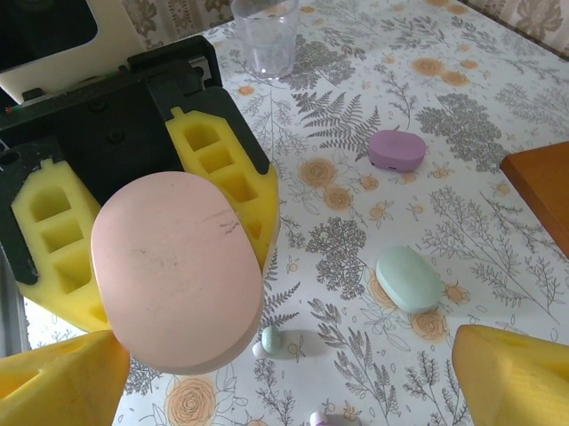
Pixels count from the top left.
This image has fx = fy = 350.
### How wide must the gripper open to fit around the purple case seen at (397, 149)?
[1] 0.03 m
[2] 0.06 m
[3] 0.10 m
[4] 0.02 m
[2]

### For a two-finger grasp, how wide is the mint case seen at (407, 277)?
[1] 0.06 m
[2] 0.03 m
[3] 0.13 m
[4] 0.01 m
[1]

### Is the earbuds seen at (269, 340) or is the purple case seen at (397, 149) the farther one from the camera?
[1] the earbuds
[2] the purple case
[2]

